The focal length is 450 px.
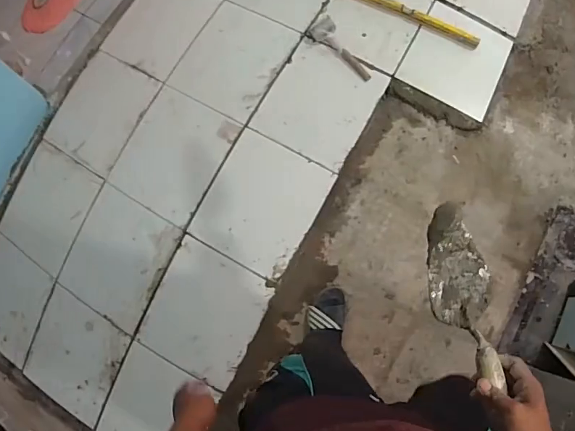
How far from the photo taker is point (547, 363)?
1.258 metres

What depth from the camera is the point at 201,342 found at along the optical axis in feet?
4.412

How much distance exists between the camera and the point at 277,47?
4.850 ft

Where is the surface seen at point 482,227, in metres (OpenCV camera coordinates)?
(0.646, 0.044, 1.393)

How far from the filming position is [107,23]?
154.9 centimetres

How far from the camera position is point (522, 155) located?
1.430 m

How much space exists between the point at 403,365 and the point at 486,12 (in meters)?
1.351

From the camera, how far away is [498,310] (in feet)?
4.447

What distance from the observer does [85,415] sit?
132.1 centimetres

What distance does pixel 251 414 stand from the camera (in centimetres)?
61.4

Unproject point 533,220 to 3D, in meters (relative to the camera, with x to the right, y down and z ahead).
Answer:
(0.850, 0.025, 1.397)

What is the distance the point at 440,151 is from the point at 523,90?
1.412ft

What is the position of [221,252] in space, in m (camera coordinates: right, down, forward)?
(-0.211, 0.115, 1.410)

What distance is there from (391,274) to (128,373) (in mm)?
917

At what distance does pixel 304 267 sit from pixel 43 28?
1412 mm

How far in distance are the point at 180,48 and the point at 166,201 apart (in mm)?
548

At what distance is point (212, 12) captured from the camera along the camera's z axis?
1.516 metres
